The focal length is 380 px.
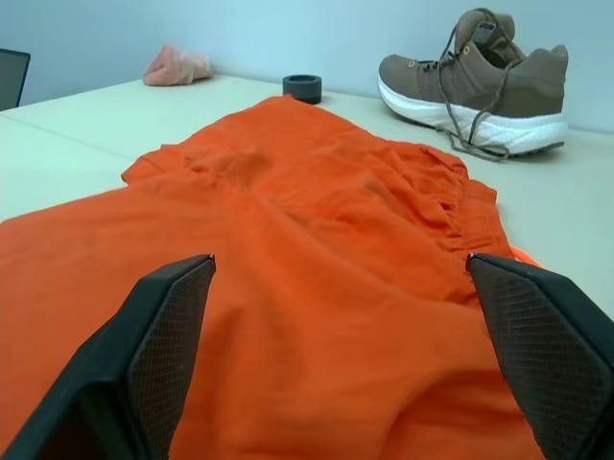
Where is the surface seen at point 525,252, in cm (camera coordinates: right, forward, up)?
(15.8, 26.5, -1.6)

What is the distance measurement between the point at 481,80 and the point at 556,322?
41.3 cm

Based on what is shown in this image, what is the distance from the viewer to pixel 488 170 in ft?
1.30

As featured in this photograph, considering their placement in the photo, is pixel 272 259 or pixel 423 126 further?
pixel 423 126

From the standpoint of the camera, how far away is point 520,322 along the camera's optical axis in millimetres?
79

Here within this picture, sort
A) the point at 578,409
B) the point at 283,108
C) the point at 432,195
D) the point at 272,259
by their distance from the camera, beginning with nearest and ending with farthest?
the point at 578,409, the point at 272,259, the point at 432,195, the point at 283,108

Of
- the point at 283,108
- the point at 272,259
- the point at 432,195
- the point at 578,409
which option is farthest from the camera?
the point at 283,108

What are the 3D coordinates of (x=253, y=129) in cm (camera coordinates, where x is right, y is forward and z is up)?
(-5.0, 39.5, 10.4)

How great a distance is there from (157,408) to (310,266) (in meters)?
0.14

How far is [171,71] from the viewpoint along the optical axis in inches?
26.91

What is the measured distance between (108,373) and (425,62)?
0.51 metres

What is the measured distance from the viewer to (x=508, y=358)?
3.29 inches

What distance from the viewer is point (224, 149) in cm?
36.0

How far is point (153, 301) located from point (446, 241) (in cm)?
22.5

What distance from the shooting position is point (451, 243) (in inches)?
10.03

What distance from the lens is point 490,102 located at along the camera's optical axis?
41.0 centimetres

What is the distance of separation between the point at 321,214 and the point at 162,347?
0.21 m

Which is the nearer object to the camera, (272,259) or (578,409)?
(578,409)

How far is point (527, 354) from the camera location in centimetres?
7.7

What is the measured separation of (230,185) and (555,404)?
0.27 metres

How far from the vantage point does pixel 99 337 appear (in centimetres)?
6.3

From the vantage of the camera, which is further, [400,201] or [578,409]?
[400,201]

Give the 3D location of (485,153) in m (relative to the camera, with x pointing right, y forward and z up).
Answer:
(0.208, 0.425, 0.086)
